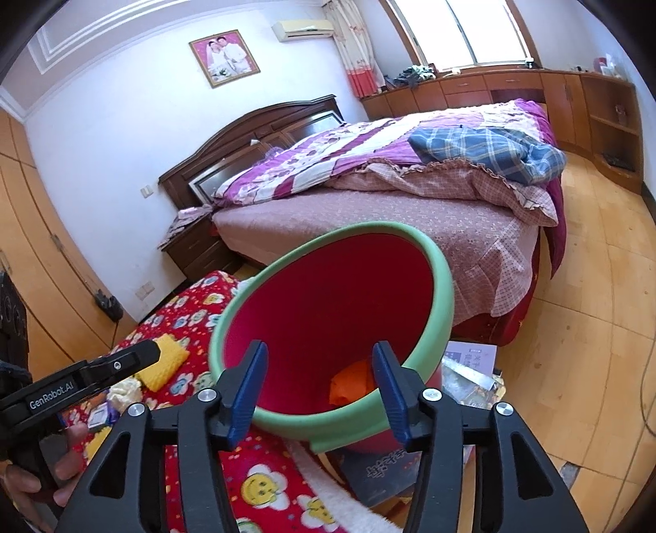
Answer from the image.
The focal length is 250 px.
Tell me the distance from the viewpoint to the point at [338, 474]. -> 33.1 cm.
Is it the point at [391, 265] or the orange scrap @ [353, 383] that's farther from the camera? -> The orange scrap @ [353, 383].
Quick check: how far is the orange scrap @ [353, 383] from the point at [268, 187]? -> 122.0 cm.
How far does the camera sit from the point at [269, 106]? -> 201.8 cm.
